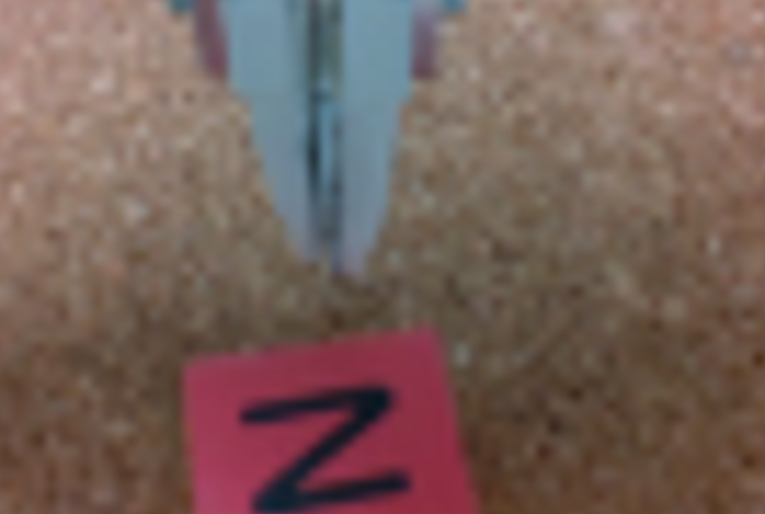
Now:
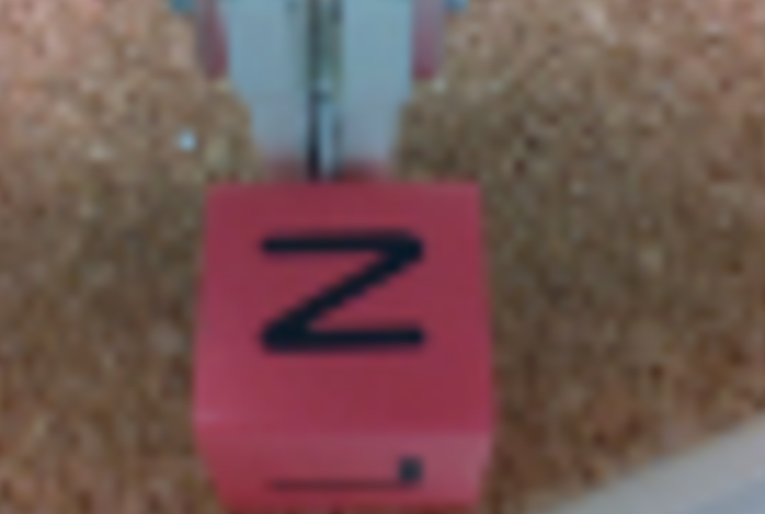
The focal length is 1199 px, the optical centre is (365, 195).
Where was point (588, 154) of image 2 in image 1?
[614, 438]
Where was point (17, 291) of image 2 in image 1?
out of view
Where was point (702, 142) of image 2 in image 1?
[734, 427]
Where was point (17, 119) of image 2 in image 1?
[36, 392]
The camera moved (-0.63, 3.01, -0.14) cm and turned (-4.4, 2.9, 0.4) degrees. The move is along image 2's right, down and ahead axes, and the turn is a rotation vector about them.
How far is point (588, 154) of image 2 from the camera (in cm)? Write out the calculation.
Match in image 1: (614, 438)
Lens distortion: small
With the camera's turn undone = (614, 438) rotated by (4.4, -2.9, -0.4) degrees = (550, 340)
Shift in y = 340 − 154 = 186 px
Pixels from centre = 340 − 195 = 145 px
Depth = (focal length × move down − pixels from centre × move ahead) ÷ shift = (1199 × 3.01 − 145 × (-0.14)) ÷ 186 = (3608.99 − (-20.3)) ÷ 186 = 3629.29 ÷ 186 = 19.5 cm
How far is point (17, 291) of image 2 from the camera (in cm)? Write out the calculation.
Match in image 1: out of view, so can't triangulate
Estimated depth ≈ 18.3 cm
